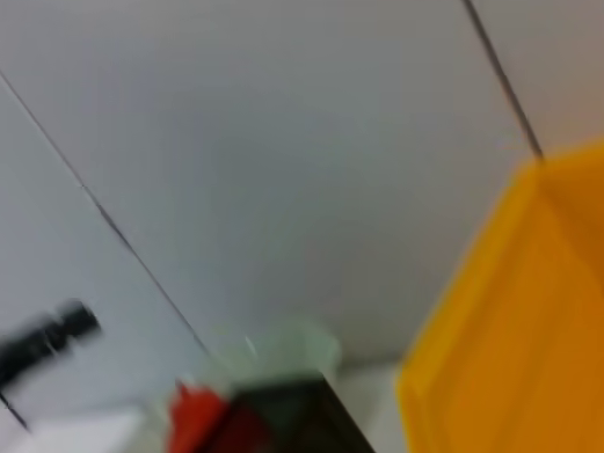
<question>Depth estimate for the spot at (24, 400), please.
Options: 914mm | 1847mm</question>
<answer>914mm</answer>
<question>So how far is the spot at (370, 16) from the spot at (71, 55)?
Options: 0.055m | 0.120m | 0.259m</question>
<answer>0.259m</answer>
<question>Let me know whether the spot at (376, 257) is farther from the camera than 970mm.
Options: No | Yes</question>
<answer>No</answer>
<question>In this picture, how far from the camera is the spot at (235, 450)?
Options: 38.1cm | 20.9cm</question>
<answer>38.1cm</answer>
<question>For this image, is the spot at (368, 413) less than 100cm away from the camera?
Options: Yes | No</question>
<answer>Yes</answer>
